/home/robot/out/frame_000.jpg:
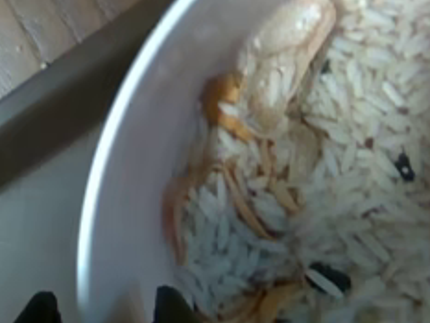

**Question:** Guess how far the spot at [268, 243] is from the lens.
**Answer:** Approximately 12.4 cm.

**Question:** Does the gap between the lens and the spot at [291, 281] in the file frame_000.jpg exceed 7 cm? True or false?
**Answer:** true

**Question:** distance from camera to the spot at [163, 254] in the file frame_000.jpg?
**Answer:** Somewhere near 11.7 cm.

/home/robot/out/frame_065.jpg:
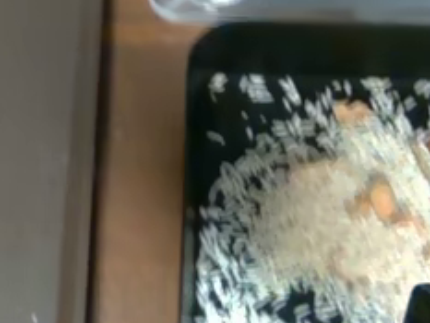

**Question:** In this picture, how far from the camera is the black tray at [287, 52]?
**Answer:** 30.1 cm, roughly.

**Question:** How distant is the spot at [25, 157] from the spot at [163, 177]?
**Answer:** Roughly 7.0 cm.

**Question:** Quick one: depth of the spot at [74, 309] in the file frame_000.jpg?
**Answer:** Somewhere near 12.9 cm.

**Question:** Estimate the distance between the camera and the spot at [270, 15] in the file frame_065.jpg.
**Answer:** The depth is 32.4 cm.

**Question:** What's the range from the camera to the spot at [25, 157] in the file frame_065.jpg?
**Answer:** The camera is 29.0 cm from the spot at [25, 157] in the file frame_065.jpg.

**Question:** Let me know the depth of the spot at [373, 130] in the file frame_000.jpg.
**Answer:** Somewhere near 12.6 cm.

